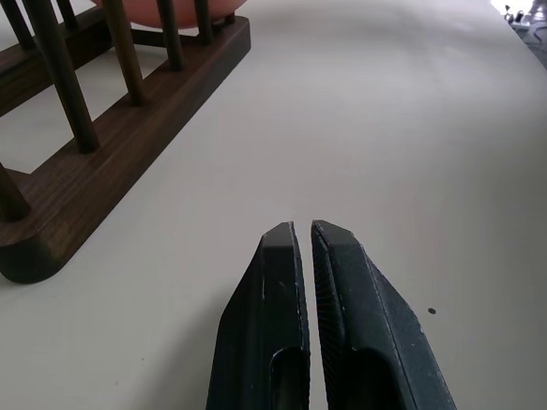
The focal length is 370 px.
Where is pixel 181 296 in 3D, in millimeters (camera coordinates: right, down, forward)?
(-30, 30, 121)

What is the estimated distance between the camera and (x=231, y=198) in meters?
0.155

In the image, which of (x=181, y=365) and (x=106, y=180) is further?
(x=106, y=180)

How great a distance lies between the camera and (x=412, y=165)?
0.169 metres

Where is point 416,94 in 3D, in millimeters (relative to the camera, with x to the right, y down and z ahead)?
(83, -65, 215)

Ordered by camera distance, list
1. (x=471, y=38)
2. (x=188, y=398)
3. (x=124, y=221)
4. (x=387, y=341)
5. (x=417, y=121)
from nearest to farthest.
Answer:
1. (x=387, y=341)
2. (x=188, y=398)
3. (x=124, y=221)
4. (x=417, y=121)
5. (x=471, y=38)

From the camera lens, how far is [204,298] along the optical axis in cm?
12.1

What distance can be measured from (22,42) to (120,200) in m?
0.148

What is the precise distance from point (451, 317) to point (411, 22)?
10.58 inches

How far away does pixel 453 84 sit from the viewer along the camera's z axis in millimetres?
224

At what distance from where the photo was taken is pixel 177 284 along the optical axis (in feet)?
0.409

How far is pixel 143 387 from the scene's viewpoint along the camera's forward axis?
0.331 feet

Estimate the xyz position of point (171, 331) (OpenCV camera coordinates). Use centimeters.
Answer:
(-3.1, 3.9, 11.2)

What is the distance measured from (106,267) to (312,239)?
3.11 inches

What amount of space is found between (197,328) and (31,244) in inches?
2.44

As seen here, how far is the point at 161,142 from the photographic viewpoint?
178 mm

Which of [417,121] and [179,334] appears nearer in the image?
[179,334]

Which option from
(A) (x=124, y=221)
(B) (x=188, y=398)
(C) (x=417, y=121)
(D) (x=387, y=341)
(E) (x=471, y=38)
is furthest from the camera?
(E) (x=471, y=38)

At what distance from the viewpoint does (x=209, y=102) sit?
21.2 centimetres

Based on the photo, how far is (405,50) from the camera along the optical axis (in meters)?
0.260

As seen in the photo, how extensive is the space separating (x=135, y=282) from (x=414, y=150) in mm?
136

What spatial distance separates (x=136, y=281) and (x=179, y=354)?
3.2 cm

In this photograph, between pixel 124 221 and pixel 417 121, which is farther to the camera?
pixel 417 121
